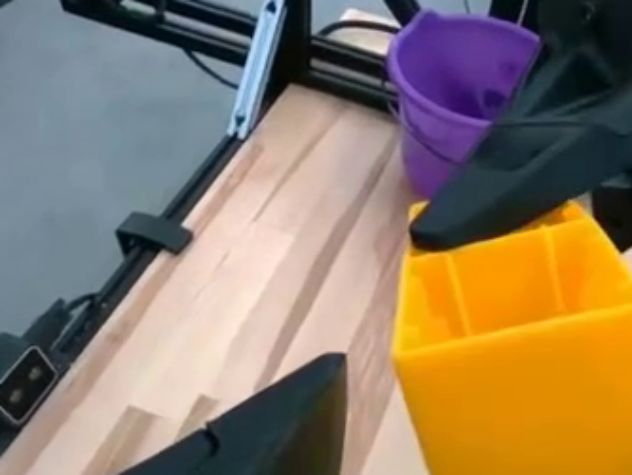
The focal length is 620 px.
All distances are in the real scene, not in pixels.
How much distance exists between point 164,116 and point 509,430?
6.631ft

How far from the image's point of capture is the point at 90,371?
49.5 centimetres

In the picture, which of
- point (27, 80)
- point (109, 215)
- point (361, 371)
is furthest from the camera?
point (27, 80)

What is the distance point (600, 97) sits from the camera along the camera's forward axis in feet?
0.37

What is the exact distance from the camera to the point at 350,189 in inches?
24.63

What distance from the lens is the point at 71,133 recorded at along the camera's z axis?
1943 millimetres

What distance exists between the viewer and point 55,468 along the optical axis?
1.466ft

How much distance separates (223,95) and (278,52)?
141.2cm

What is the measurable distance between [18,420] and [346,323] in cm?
24.0

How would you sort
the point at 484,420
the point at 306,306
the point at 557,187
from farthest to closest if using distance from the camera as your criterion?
the point at 306,306 → the point at 557,187 → the point at 484,420

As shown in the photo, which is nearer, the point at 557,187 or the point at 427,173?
the point at 557,187

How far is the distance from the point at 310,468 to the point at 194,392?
416 mm

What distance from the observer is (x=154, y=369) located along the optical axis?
1.627 ft

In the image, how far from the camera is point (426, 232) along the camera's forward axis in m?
0.10

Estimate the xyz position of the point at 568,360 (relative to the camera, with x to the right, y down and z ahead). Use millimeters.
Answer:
(30, 15, 69)

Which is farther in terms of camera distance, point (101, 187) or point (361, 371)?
point (101, 187)

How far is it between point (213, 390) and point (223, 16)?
475 millimetres

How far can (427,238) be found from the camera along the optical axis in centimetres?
10.4

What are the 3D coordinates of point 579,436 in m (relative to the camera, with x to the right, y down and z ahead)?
(0.033, 0.025, 0.072)

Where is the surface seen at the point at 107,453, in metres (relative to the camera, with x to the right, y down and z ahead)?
(-0.142, 0.150, 0.454)

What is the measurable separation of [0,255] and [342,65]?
4.042ft

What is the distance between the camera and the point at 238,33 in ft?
2.53

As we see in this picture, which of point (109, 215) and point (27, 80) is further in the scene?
point (27, 80)
